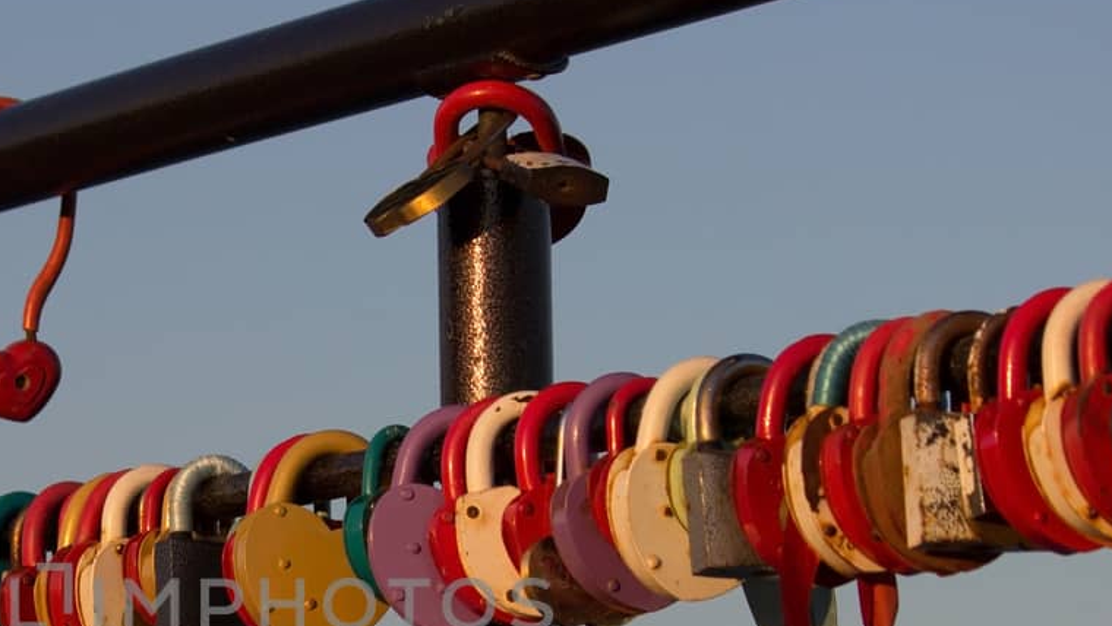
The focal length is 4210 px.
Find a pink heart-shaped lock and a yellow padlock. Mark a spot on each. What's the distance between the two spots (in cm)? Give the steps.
Pink heart-shaped lock: at (581, 500), depth ≈ 160.5 cm
Yellow padlock: at (299, 557), depth ≈ 172.1 cm
Offset across the image ≈ 10.7 cm
Depth offset = 172.1 - 160.5 = 11.6 cm
Total distance = √(offset across the image² + depth offset²) = √(10.7² + 11.6²) = 15.8 cm
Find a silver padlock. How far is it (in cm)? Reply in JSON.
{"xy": [948, 442], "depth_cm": 149.7}
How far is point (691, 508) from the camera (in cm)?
157.2
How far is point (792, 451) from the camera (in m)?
1.55
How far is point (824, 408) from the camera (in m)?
1.54
